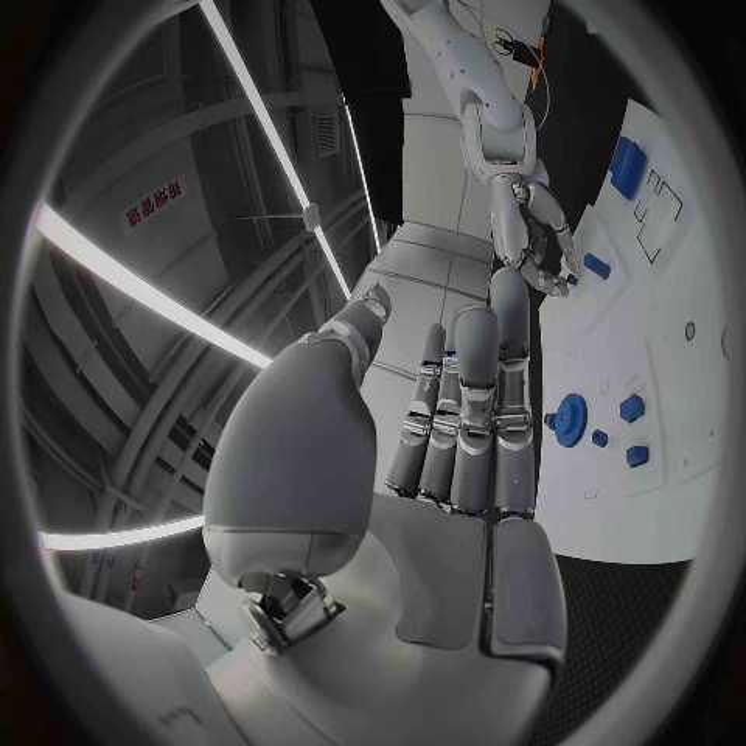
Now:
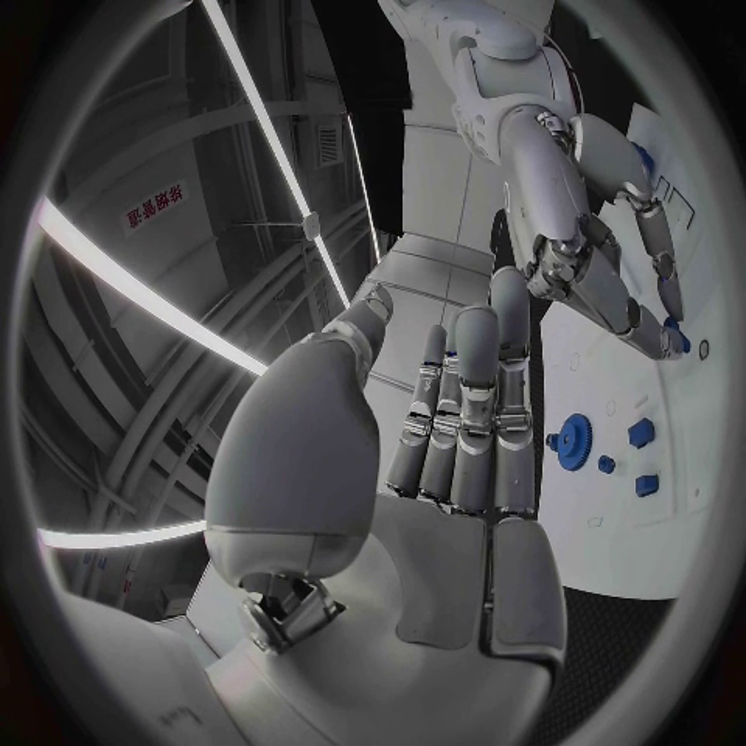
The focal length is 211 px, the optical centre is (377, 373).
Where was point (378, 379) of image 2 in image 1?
[382, 368]
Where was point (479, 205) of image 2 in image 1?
[479, 193]
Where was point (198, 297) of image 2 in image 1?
[199, 292]
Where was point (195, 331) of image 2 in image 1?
[197, 326]
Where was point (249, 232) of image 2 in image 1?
[248, 225]
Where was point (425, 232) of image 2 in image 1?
[425, 220]
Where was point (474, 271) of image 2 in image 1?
[475, 258]
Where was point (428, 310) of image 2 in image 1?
[428, 299]
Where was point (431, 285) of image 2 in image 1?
[431, 273]
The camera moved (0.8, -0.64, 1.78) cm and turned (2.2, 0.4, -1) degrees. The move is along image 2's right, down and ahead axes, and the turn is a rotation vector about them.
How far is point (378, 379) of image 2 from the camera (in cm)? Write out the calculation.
Same point in image 1: (382, 368)
Lens distortion: small
Corrected for the turn = (382, 368) rotated by (-2.2, -0.4, 1) degrees = (381, 376)
Parallax in x = 381 − 378 = 3 px, too small to triangulate
Depth by eye ≈ 153.0 cm
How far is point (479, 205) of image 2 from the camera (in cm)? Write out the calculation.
Same point in image 1: (479, 193)
Lens distortion: too large to triangulate
Depth by eye ≈ 159.5 cm
